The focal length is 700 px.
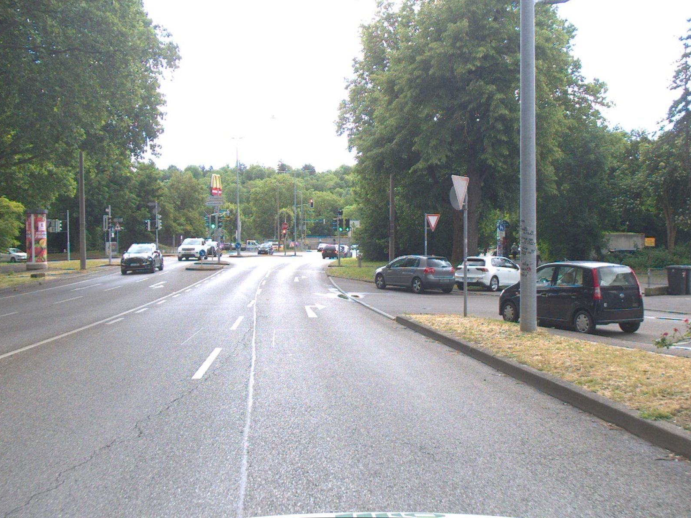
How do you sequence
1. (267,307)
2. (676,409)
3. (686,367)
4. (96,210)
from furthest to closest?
1. (96,210)
2. (267,307)
3. (686,367)
4. (676,409)

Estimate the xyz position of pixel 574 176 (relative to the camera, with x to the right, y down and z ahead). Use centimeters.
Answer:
(1617, -557, 4913)

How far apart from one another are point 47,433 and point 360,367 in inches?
196

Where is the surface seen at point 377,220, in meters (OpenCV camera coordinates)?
(2.78, -3.19, 60.76)

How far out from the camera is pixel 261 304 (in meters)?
21.5

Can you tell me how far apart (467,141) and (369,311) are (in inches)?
670

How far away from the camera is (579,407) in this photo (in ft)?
24.6

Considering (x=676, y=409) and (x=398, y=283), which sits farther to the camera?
(x=398, y=283)

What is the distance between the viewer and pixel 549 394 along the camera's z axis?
819cm

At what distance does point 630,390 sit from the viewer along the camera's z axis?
7.45 metres

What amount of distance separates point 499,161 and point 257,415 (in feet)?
90.1

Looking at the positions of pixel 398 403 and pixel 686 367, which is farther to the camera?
pixel 686 367

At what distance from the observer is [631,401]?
23.1 feet

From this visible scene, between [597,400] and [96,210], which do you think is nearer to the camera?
[597,400]

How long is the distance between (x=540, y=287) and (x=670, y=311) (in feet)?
24.9

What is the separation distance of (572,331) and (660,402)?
7.71 m

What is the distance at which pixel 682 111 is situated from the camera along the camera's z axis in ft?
134

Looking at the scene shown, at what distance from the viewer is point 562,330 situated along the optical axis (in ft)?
47.3

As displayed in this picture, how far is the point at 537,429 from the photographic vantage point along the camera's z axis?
6.64 metres

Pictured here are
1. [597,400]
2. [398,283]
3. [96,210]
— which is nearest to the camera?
[597,400]

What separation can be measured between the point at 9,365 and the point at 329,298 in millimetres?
16049

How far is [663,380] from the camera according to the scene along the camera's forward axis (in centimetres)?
791

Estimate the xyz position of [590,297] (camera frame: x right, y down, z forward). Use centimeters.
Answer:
(507, 76, 1439)
